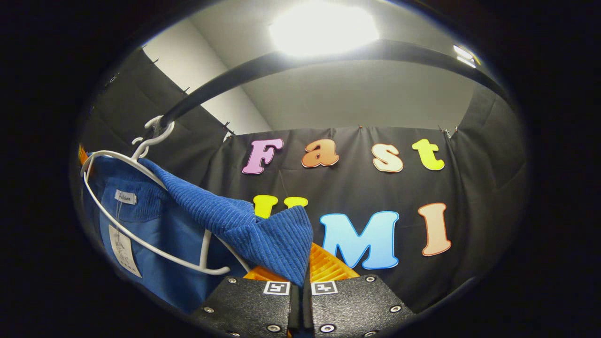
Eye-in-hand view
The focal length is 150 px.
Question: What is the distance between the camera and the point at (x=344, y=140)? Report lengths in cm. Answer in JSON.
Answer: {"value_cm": 92.0}

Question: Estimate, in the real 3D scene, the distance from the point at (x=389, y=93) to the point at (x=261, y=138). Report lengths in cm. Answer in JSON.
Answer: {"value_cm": 174.9}

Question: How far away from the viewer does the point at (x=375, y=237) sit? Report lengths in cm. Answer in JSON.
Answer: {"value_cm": 49.2}

